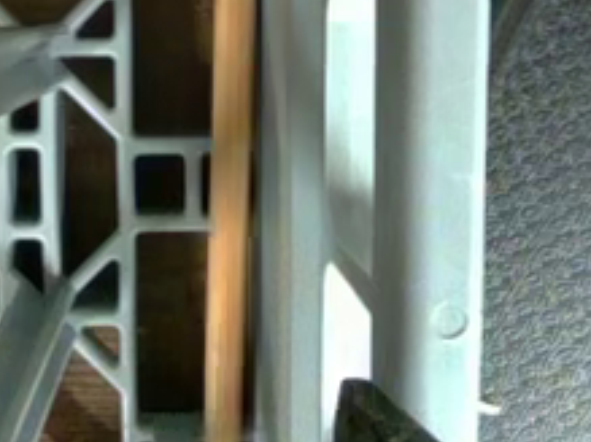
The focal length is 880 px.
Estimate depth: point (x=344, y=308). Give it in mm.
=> 126 millimeters
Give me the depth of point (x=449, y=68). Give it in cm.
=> 9.2 centimeters
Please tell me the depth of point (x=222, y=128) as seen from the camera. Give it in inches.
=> 6.6 inches
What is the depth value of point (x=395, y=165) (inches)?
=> 3.8 inches
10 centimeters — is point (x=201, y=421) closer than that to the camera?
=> nope
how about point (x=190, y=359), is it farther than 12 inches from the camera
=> nope
